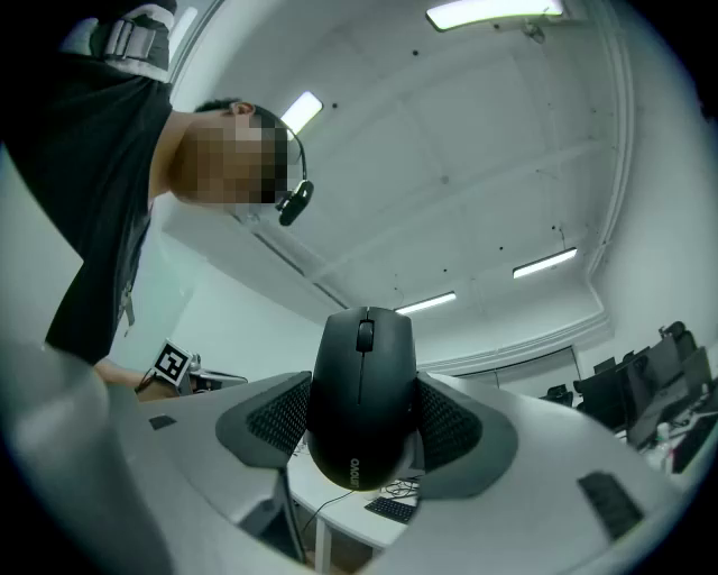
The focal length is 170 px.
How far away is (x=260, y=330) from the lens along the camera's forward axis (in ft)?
7.163

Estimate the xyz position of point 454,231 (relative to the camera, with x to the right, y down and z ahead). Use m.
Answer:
(1.425, -0.864, 2.363)

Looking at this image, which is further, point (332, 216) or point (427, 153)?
point (332, 216)

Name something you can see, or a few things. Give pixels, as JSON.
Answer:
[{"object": "mouse", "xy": [362, 393]}]

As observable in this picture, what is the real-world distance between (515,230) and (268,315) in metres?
4.113

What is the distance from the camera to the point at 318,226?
2565mm

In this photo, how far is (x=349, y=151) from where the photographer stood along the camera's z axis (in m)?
1.688

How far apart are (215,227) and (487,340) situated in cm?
542.4

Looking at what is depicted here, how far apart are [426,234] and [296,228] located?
2.094 m

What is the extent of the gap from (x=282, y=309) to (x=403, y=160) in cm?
275.2

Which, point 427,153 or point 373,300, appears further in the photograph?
point 373,300

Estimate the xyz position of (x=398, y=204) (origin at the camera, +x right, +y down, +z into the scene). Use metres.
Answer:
(0.496, -1.135, 2.161)

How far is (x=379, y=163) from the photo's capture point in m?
1.775

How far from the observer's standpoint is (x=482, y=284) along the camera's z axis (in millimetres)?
3035

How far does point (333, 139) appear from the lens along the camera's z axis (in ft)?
5.223

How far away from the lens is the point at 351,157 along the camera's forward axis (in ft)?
5.740

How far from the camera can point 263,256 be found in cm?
271.7

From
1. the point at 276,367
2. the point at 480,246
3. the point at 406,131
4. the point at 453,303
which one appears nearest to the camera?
the point at 406,131
